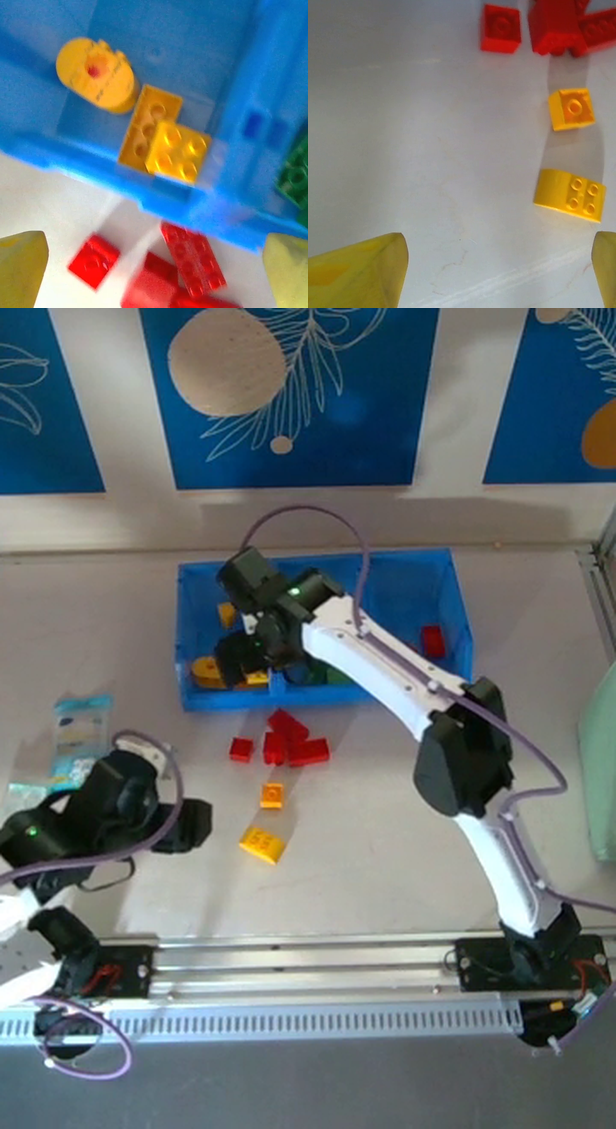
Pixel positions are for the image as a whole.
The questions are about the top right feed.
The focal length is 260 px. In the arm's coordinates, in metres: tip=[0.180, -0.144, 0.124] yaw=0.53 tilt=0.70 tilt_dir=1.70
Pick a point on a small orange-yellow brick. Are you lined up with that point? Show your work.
Small orange-yellow brick: at (571, 109)
Where the gripper would land if lowered straight down: (454, 221)
Gap right in the image ≈ 0.094 m
Gap up in the image ≈ 0.090 m
Image right, in the arm's axes = (cos(yaw), sin(yaw)) = (cos(0.53), sin(0.53)) = (0.863, 0.506)
Image up, in the arm's axes = (-sin(yaw), cos(yaw)) = (-0.506, 0.863)
Move = gap right × image right + gap up × image up = 0.094 × (0.863, 0.506) + 0.090 × (-0.506, 0.863) = (0.036, 0.125) m
New position = tip + move = (0.180, -0.144) + (0.036, 0.125) = (0.216, -0.019) m
Distance to move = √(0.036² + 0.125²) = 0.130 m
Lined up (within 0.02 m)? 0.130 ≥ 0.02, so no
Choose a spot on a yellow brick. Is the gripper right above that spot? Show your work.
Yellow brick: at (569, 196)
Where the gripper would land if lowered straight down: (454, 221)
Gap right in the image ≈ 0.089 m
Gap up in the image ≈ 0.017 m
Image right, in the arm's axes = (cos(yaw), sin(yaw)) = (cos(0.53), sin(0.53)) = (0.863, 0.506)
Image up, in the arm's axes = (-sin(yaw), cos(yaw)) = (-0.506, 0.863)
Move = gap right × image right + gap up × image up = 0.089 × (0.863, 0.506) + 0.017 × (-0.506, 0.863) = (0.068, 0.060) m
New position = tip + move = (0.180, -0.144) + (0.068, 0.060) = (0.248, -0.084) m
Distance to move = √(0.068² + 0.060²) = 0.091 m
Lined up (within 0.02 m)? 0.091 ≥ 0.02, so no
